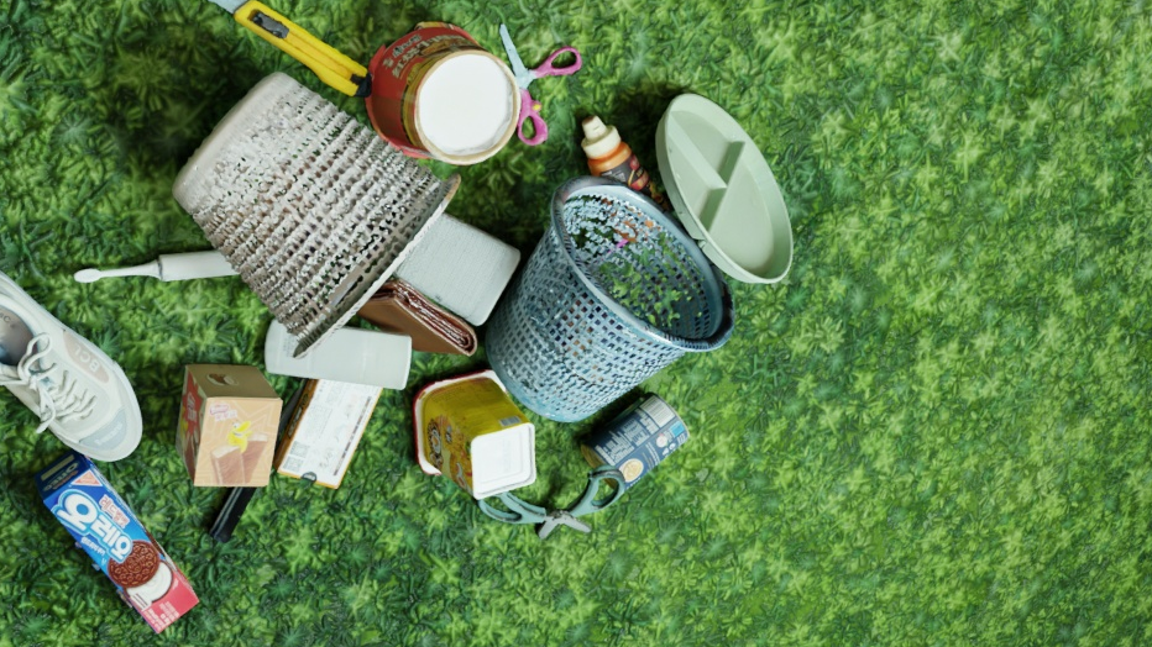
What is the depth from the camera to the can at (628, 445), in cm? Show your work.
Opposite edges: (591, 465), (668, 404)
Actual size across the view ≈ 11.9 cm
Apparent size = sqrt((668 - 591)^2 + (465 - 404)^2) = 98 px
Focal length ≈ 1130 px
Distance from the camera = focal length * actual size / apparent size = 1130 * 11.9 / 98 = 137.2 cm
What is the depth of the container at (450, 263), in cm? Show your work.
Opposite edges: (417, 241), (502, 293)
Actual size across the view ≈ 10.3 cm
Apparent size = sqrt((502 - 417)^2 + (293 - 241)^2) = 100 px
Distance from the camera = focal length * actual size / apparent size = 1130 * 10.3 / 100 = 116.4 cm
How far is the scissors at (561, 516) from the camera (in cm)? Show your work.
Opposite edges: (485, 515), (623, 478)
Actual size across the view ≈ 16.7 cm
Apparent size = sqrt((623 - 485)^2 + (515 - 478)^2) = 143 px
Distance from the camera = focal length * actual size / apparent size = 1130 * 16.7 / 143 = 132.0 cm
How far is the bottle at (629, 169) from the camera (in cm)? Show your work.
Opposite edges: (594, 115), (664, 209)
Actual size across the view ≈ 12.9 cm
Apparent size = sqrt((664 - 594)^2 + (209 - 115)^2) = 117 px
Distance from the camera = focal length * actual size / apparent size = 1130 * 12.9 / 117 = 124.6 cm
